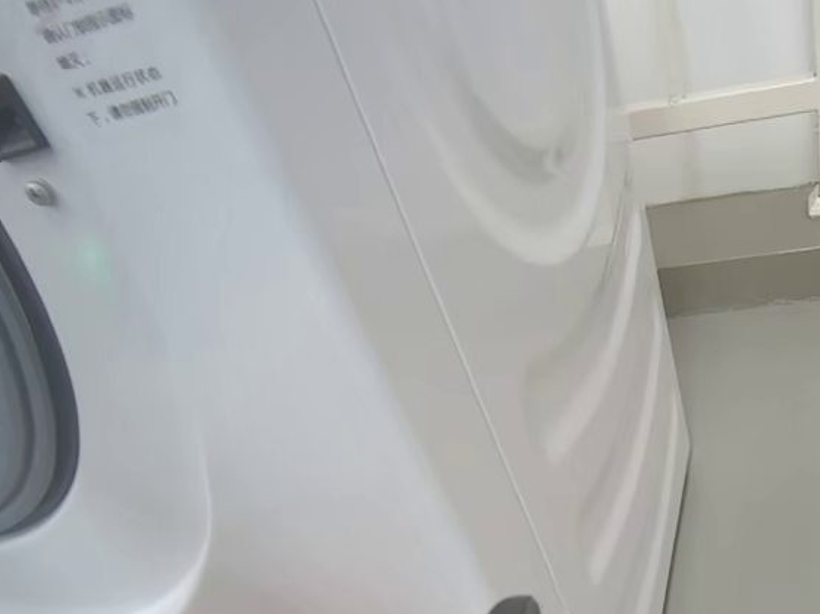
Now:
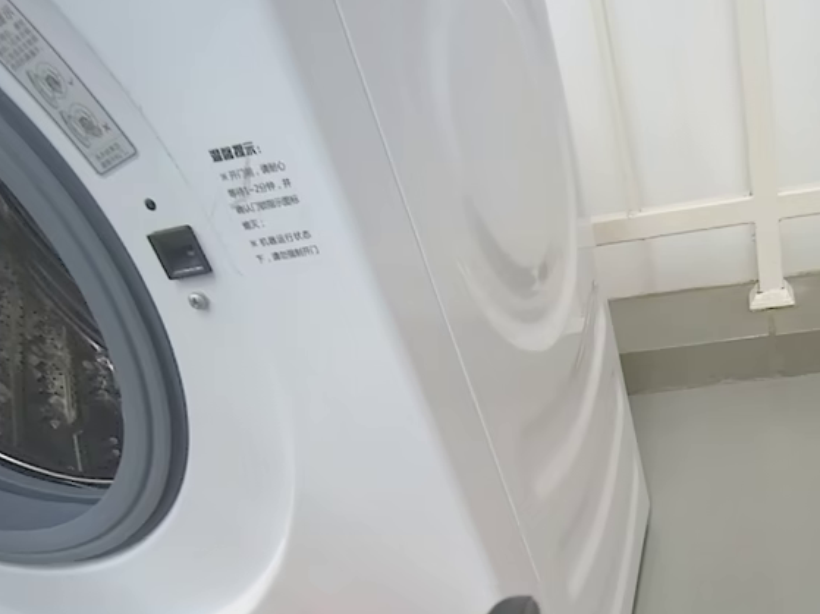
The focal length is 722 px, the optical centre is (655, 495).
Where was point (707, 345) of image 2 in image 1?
[756, 258]
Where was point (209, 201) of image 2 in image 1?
[4, 24]
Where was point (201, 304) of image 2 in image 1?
[45, 198]
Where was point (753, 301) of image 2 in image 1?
[813, 205]
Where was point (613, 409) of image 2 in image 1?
[649, 336]
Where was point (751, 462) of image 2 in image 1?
[806, 398]
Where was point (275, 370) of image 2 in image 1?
[153, 296]
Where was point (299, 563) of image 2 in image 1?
[234, 555]
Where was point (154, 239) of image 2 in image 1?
out of view
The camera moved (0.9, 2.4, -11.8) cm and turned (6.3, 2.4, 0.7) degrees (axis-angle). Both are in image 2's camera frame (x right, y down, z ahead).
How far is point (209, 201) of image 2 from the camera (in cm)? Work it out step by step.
Same point in image 1: (4, 24)
Lens distortion: too large to triangulate
Depth by eye: about 30.6 cm
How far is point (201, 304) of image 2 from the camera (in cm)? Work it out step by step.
Same point in image 1: (45, 198)
Lens distortion: too large to triangulate
Depth by eye: about 35.3 cm
